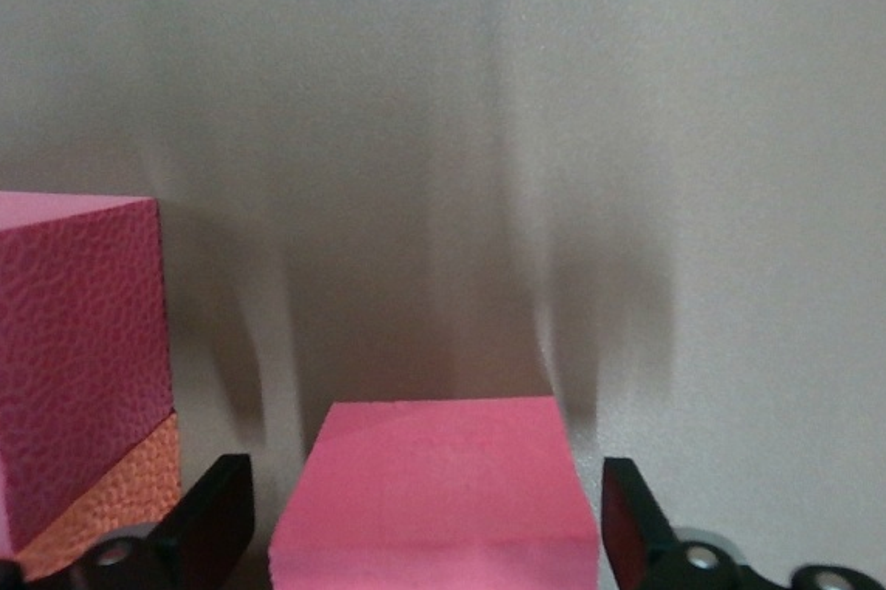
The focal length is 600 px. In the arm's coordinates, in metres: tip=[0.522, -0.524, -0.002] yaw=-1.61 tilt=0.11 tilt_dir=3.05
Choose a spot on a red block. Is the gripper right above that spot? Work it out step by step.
Red block: pixel (437, 508)
Where the gripper would land: (428, 482)
Offset right in the picture ~ 0.005 m
Offset up in the picture ~ 0.023 m (as if seen from straight overhead; perspective puts the point's pixel below the landing spot)
Picture right, in the arm's axes = (cos(yaw), sin(yaw)) = (cos(-1.61), sin(-1.61)) = (-0.039, -0.999)
Picture up, in the arm's axes = (-sin(yaw), cos(yaw)) = (0.999, -0.039)
Move = offset right * picture right + offset up * picture up = 0.005 * (-0.039, -0.999) + 0.023 * (0.999, -0.039) = (0.023, -0.006) m
New position = tip + move = (0.522, -0.524) + (0.023, -0.006) = (0.545, -0.530) m
Length of the move = sqrt(0.023**2 + (-0.006)**2) = 0.024 m
Lined up (within 0.02 m)? 0.024 >= 0.02, so no
